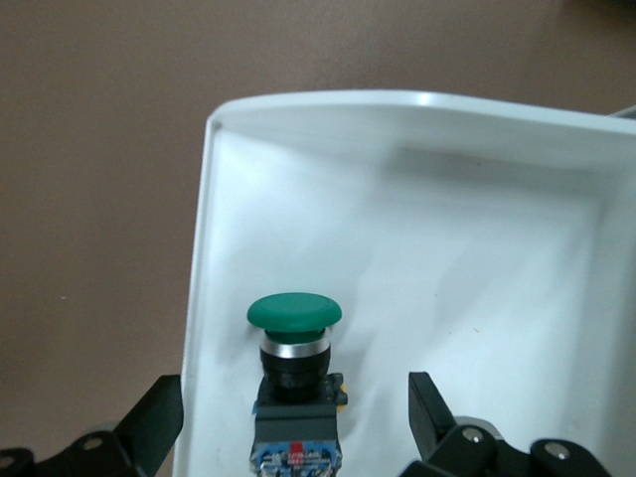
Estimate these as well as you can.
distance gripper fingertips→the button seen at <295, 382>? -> 0.014 meters.
